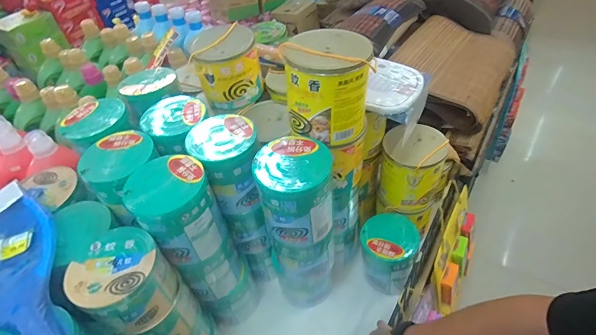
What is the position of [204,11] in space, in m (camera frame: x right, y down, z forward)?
(-0.462, -0.772, 1.746)

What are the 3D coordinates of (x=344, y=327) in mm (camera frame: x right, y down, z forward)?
(113, 390, 861)

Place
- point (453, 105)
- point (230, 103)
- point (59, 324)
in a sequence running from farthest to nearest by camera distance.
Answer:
point (453, 105) > point (230, 103) > point (59, 324)

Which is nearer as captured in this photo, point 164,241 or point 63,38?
point 164,241

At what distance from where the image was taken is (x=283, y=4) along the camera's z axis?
1.542m

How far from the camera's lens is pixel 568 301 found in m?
0.363

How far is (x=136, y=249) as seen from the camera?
0.566 meters

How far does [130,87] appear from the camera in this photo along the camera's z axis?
2.677ft

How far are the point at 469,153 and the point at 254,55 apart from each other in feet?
2.448

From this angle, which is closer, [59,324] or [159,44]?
[59,324]

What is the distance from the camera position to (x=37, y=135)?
0.957 metres

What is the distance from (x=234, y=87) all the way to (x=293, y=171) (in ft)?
1.009

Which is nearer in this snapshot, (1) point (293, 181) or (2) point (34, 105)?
(1) point (293, 181)

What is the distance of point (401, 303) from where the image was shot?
0.740 metres

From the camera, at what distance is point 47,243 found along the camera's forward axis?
1.886ft

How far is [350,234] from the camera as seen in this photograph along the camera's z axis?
2.870 ft

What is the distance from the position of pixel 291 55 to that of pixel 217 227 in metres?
0.336

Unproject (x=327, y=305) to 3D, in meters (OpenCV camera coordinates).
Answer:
(0.073, 0.347, 0.887)

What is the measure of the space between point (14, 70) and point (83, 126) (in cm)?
202.1

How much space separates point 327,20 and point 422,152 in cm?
101.7

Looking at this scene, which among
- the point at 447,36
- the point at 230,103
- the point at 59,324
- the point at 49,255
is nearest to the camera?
the point at 59,324

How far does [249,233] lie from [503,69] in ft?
3.388

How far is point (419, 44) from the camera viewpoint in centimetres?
112.1
